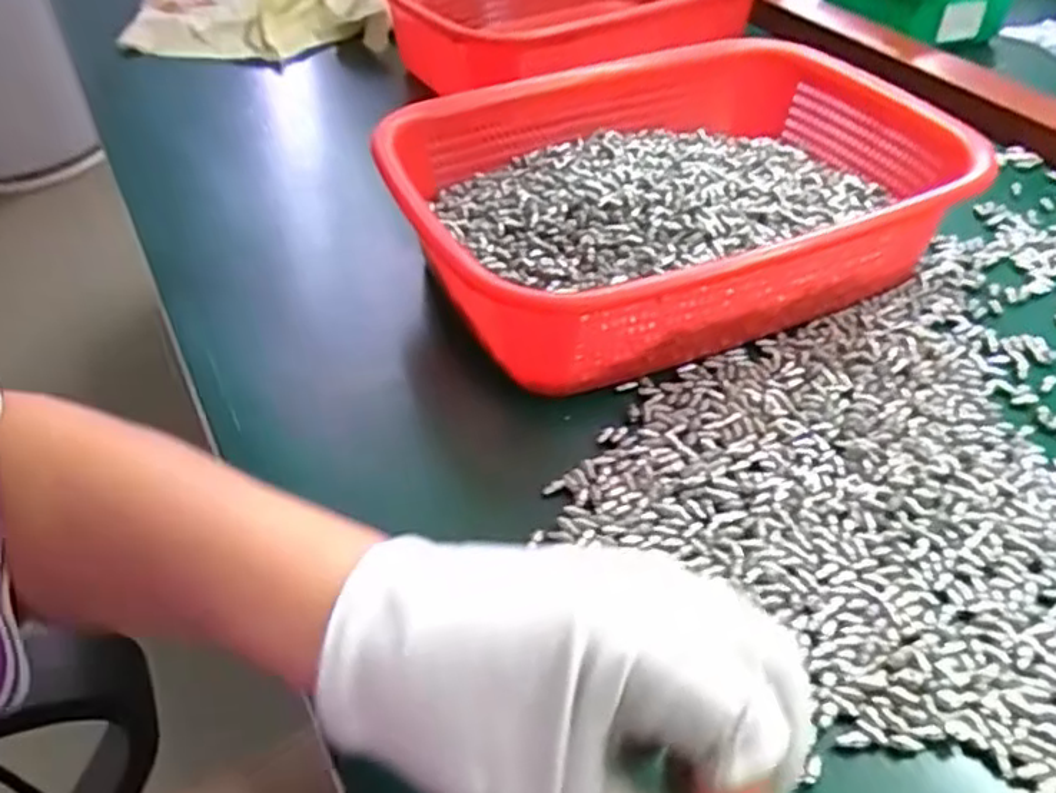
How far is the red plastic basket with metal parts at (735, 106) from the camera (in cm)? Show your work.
Opposite edges: (436, 279), (990, 141)
True size ~ 30.9 cm
Apparent size = sqrt((990 - 436)**2 + (279 - 141)**2) = 571 px
Focal length ~ 830 px
Depth = focal length * true size / apparent size = 830 * 30.9 / 571 = 44.9 cm
